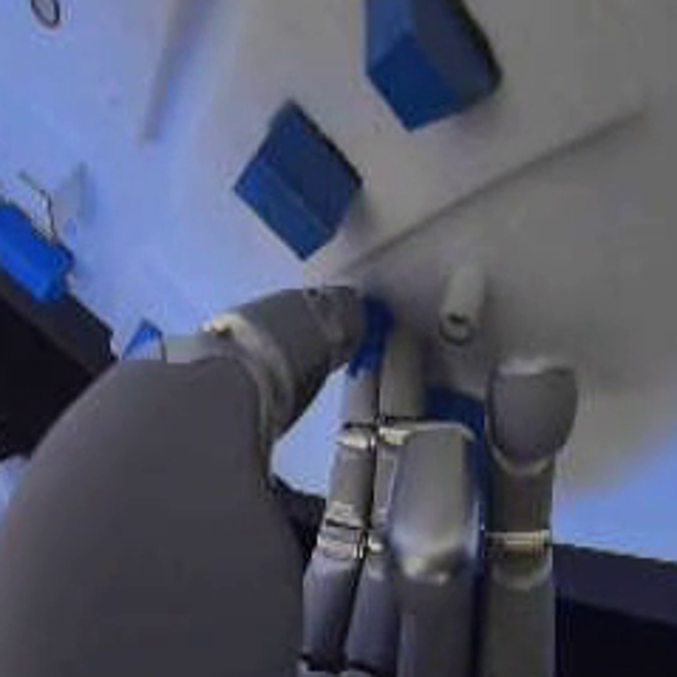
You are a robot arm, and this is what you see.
depth from camera for the point at x=114, y=60
I need it in m. Reply in plain English. -> The camera is 0.089 m from the point at x=114, y=60.
Could you estimate how much farther the point at x=12, y=228 is from the camera than the point at x=327, y=94? I need it in m. Reply in plain English. -> Just about 0.105 m.
Of the point at x=414, y=242 and the point at x=590, y=259, which sits deeper in the scene? Reply in plain English. -> I'd go with the point at x=414, y=242.
is the point at x=307, y=137 further away than 0.05 m from cam
Reply YES or NO. -> YES
Could you estimate how far the point at x=519, y=259 is from the camera? I need it in m. Reply in plain English. -> 0.089 m or so.
distance the point at x=327, y=94 and the point at x=414, y=242
I need it in m. Reply in plain English. -> I get 0.038 m.
How far is it from the point at x=12, y=228 over to the point at x=114, y=60? I need it in m. Reply in plain English. -> 0.166 m
